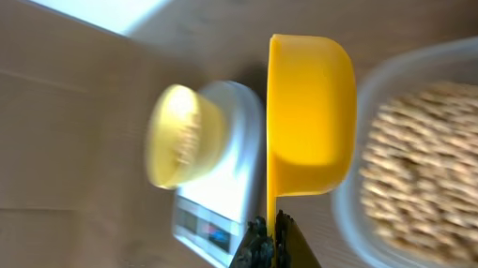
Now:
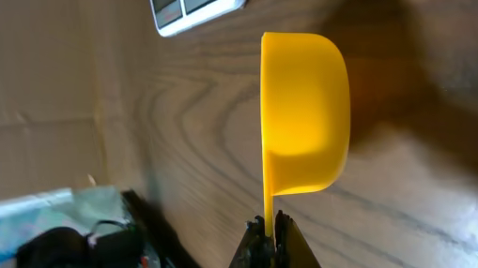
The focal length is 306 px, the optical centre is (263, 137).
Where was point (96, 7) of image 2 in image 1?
[118, 134]
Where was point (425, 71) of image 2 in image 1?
out of view
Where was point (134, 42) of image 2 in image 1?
[150, 202]
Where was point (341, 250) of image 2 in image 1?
out of view
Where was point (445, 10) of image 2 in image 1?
out of view
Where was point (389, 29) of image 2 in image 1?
out of view
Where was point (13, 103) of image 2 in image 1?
[12, 189]
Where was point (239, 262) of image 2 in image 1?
on the gripper
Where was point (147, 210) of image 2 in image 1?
out of view
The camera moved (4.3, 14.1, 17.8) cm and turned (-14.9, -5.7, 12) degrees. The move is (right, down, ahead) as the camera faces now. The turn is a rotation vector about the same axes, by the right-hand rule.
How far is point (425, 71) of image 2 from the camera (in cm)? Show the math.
Match in image 1: out of view, so can't triangulate
Estimated depth ≈ 10.6 cm
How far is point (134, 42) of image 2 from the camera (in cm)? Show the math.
Match in image 1: (150, 202)
Lens distortion: small
With the camera's turn undone = (150, 202) rotated by (14.9, 5.7, -12) degrees = (193, 139)
Shift in y = 139 - 42 = 97 px
Pixels from centre = 139 - 137 = 2 px
Depth = (focal length * move down - pixels from centre * move ahead) / shift = (306 * 14.1 - 2 * 17.8) / 97 = (4314.6 - 35.6) / 97 = 4279 / 97 = 44.1 cm
